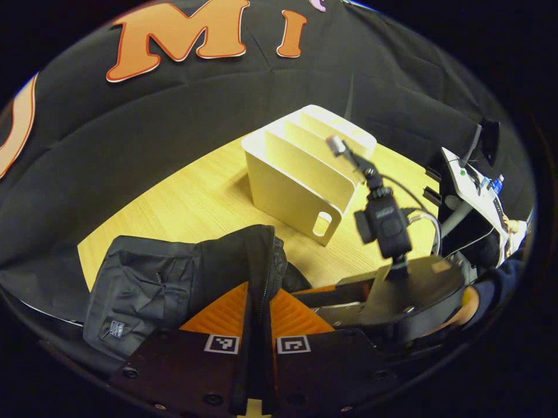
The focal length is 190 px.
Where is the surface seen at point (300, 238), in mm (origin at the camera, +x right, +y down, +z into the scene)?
(50, 75, 413)

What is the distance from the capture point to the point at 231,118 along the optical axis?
1.838 feet

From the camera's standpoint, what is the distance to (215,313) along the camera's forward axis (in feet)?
0.285

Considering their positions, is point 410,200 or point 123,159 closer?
point 123,159

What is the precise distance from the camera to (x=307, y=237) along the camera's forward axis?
0.417 m

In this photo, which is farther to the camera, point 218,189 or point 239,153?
point 239,153

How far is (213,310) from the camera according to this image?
3.50 inches

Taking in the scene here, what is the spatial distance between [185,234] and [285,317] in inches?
15.29

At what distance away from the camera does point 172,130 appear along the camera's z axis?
417 millimetres

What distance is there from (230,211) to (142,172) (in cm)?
30.7

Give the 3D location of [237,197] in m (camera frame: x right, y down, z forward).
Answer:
(-0.110, -0.035, 0.484)

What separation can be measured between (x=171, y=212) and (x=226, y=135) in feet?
1.230

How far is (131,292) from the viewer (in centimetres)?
21.4

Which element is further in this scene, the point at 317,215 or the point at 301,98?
the point at 301,98

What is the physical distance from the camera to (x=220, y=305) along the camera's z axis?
0.317 feet

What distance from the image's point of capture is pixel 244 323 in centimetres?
8.0

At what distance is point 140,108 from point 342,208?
54.9 cm

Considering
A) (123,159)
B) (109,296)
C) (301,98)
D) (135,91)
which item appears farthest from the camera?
(301,98)

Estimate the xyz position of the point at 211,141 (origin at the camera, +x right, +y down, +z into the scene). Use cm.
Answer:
(-22.7, -27.0, 58.1)

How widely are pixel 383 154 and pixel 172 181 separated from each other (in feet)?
2.656

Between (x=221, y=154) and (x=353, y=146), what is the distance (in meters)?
0.431

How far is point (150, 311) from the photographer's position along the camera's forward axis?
20.4 cm

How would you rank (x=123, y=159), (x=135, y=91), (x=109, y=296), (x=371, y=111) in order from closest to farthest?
1. (x=109, y=296)
2. (x=135, y=91)
3. (x=123, y=159)
4. (x=371, y=111)
